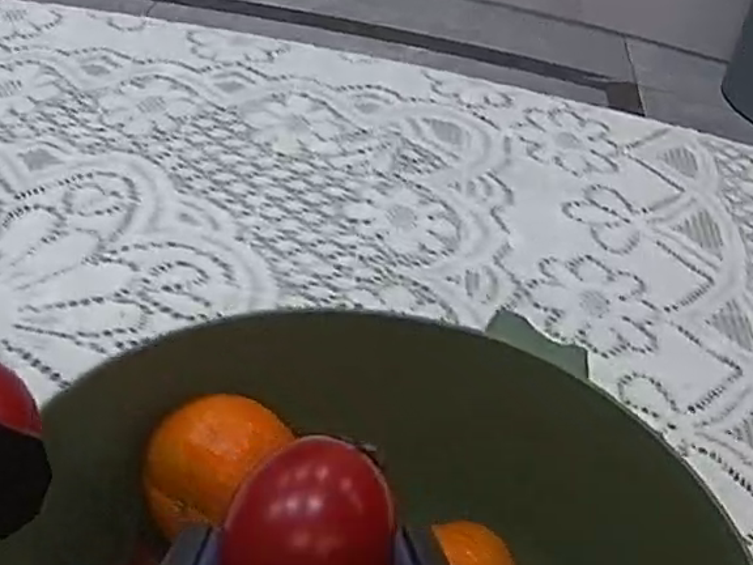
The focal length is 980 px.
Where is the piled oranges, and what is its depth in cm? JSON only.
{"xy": [215, 451], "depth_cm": 24.9}
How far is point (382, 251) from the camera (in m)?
0.44
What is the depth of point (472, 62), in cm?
151.7
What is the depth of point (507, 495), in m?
0.29
